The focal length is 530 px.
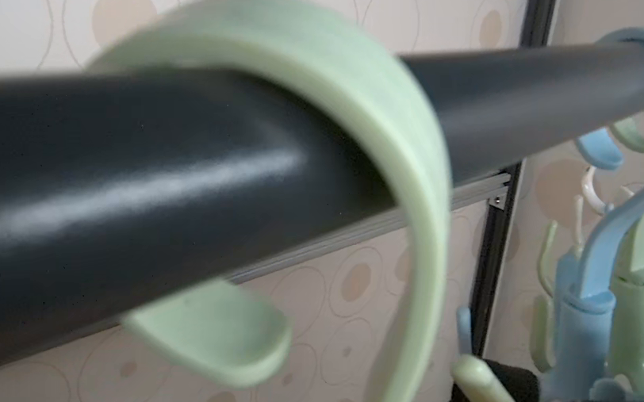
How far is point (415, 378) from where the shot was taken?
81 mm

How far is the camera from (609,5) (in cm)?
77.7

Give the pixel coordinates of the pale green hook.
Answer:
(405, 223)

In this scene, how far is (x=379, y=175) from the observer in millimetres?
70

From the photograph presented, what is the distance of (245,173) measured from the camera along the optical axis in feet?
0.188

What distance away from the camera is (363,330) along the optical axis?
831 millimetres

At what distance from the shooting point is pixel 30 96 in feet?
0.165
